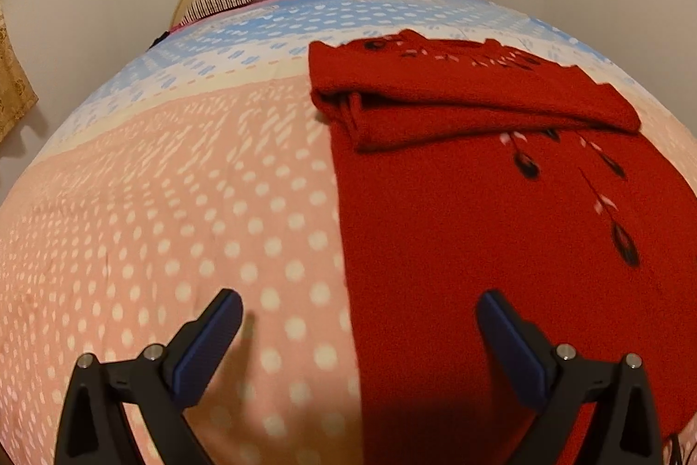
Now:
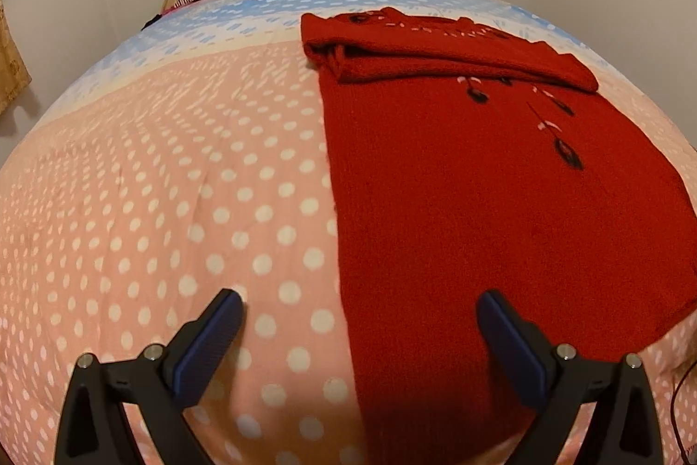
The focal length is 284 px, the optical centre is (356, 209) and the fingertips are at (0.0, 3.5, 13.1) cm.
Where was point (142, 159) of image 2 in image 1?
[128, 246]
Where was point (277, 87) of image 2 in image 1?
[280, 152]
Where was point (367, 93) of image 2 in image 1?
[391, 167]
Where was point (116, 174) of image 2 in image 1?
[102, 261]
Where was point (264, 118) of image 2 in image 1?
[264, 204]
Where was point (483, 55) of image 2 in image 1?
[524, 99]
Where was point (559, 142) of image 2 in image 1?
[616, 228]
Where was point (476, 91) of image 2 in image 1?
[524, 158]
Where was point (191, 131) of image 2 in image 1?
[179, 215]
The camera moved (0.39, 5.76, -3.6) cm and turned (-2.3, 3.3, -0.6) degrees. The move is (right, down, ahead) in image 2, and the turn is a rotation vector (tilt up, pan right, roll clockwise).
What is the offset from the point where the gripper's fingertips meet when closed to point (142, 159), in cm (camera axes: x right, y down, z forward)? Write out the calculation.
Match in image 1: (128, 246)
Lens distortion: too large to triangulate
Estimated depth ≈ 17.2 cm
Right of the camera ≈ -16.7 cm
Down from the camera ≈ -3.9 cm
From the fingertips = (right, down, depth) - fingertips = (-16.7, -3.9, 17.2) - (0.0, 3.5, 13.1) = (-16.7, -7.4, 4.1) cm
Would the fingertips close on that exact spot? no
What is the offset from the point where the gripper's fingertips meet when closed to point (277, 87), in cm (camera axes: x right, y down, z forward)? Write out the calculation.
Match in image 1: (280, 152)
Lens distortion: too large to triangulate
Estimated depth ≈ 22.7 cm
Right of the camera ≈ -7.0 cm
Down from the camera ≈ -10.8 cm
From the fingertips = (right, down, depth) - fingertips = (-7.0, -10.8, 22.7) - (0.0, 3.5, 13.1) = (-7.0, -14.3, 9.6) cm
Would the fingertips close on that exact spot? no
